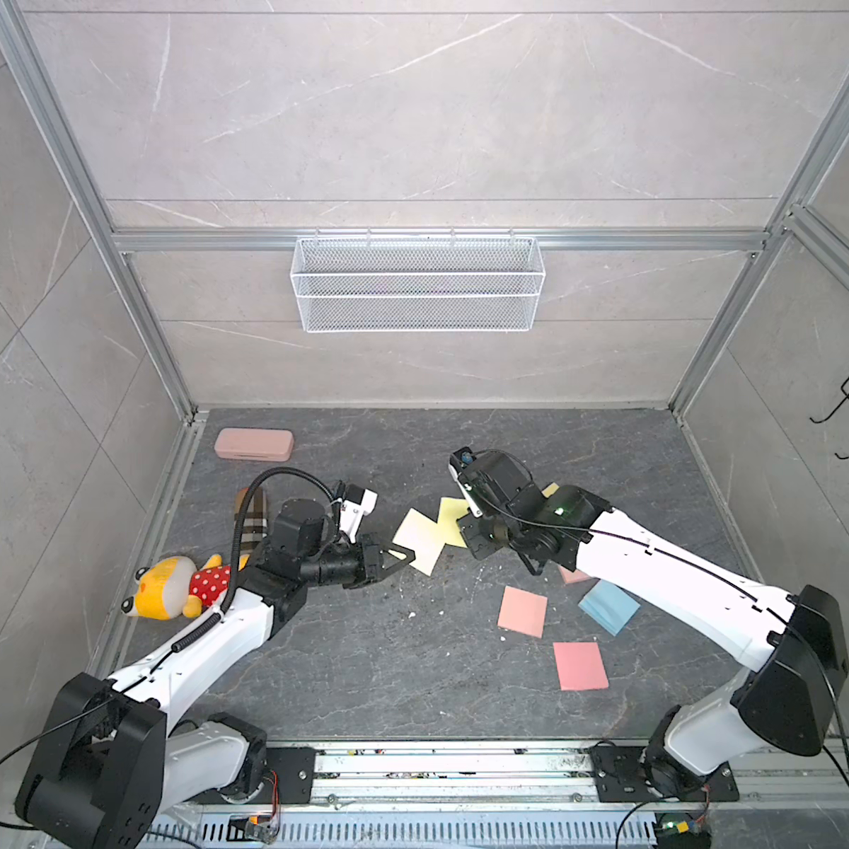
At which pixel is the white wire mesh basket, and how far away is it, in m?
(453, 291), 0.902 m
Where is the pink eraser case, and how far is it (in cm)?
(274, 445), 113.2 cm
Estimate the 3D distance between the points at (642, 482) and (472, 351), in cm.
46.2
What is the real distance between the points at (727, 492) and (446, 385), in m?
0.660
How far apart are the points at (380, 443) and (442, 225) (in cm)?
47.4
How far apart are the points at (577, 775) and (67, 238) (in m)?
1.157
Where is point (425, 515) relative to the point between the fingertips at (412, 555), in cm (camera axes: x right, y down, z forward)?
2.0, -6.0, 1.7
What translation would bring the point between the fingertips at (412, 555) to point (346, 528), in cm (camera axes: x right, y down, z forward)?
-9.8, -4.7, -3.1
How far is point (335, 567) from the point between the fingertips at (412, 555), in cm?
13.5
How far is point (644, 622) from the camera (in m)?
0.906
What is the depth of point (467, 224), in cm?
93.1
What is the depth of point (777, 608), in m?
0.443
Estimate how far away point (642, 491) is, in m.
1.086
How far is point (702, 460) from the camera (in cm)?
120.9
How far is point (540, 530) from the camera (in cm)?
55.0
